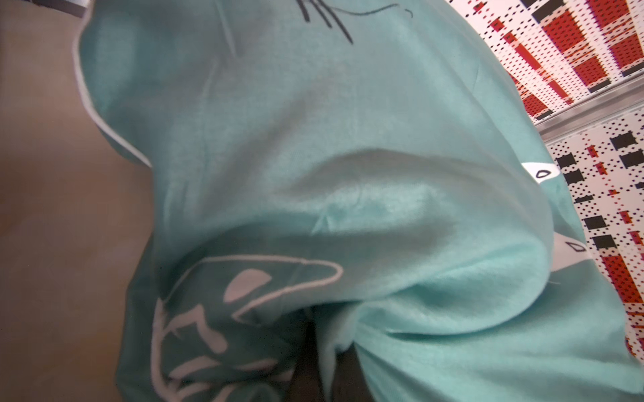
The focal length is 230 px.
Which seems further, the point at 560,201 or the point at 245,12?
the point at 560,201

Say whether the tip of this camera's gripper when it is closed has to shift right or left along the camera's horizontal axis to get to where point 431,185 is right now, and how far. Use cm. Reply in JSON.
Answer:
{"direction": "right", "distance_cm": 3.7}

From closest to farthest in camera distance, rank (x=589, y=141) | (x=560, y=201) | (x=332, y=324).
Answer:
(x=332, y=324)
(x=560, y=201)
(x=589, y=141)

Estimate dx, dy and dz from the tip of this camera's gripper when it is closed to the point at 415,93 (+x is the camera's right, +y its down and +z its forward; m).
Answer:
(0.044, -0.097, 0.011)

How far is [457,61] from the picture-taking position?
0.509 feet

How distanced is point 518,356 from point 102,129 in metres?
0.18

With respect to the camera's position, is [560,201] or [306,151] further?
[560,201]

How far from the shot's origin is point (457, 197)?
0.257ft

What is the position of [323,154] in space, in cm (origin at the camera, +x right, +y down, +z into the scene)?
(0.0, -1.4, 7.7)

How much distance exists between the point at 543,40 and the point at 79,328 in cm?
46.1

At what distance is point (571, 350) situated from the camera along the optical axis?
93mm

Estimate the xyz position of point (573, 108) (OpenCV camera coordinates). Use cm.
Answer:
(42.7, -14.4, 38.2)

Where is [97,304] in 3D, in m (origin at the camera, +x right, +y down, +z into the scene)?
(-0.092, 0.040, 0.091)

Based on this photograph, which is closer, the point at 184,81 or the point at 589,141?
the point at 184,81

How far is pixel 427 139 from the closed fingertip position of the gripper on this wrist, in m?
0.09

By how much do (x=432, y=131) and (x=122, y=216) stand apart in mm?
147

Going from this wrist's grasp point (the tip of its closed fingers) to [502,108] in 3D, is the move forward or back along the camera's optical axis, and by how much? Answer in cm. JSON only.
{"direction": "forward", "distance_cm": 8.0}

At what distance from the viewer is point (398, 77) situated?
0.333 ft

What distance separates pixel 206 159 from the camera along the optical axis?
0.251ft

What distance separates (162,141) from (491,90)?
0.21 metres

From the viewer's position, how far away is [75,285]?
0.09 meters

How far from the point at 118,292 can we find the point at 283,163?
0.09 m

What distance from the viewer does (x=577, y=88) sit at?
0.34m

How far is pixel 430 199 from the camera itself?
3.04 inches

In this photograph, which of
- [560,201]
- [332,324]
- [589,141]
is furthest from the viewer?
[589,141]

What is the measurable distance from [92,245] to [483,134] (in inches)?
8.07

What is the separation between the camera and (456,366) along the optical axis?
0.271 ft
